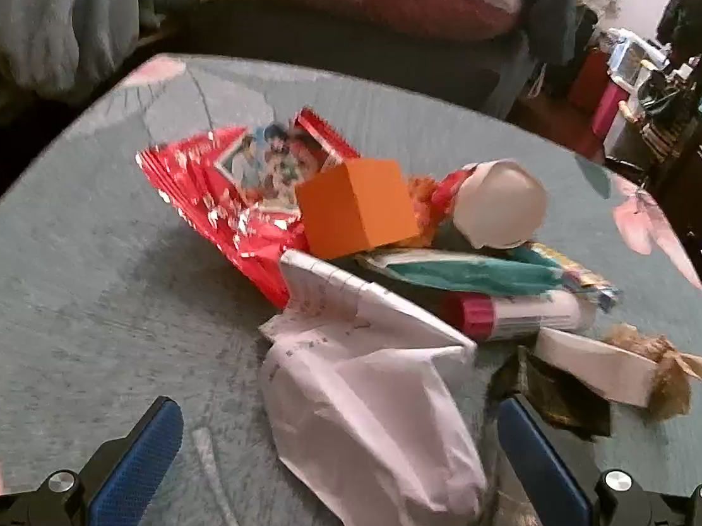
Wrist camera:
In a list sorted by decreasing x-coordinate, would an object exactly at the image centre come before or after the grey floral cloth at [83, 306]?
Answer: before
Suppose the orange block at [356, 206] slid a tiny bit left within the picture. Would its on-screen distance from the red snack wrapper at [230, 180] grow?
Answer: no
In Hebrew reading order, which of the red snack wrapper or the orange block at [356, 206] would be read last?
Answer: the red snack wrapper
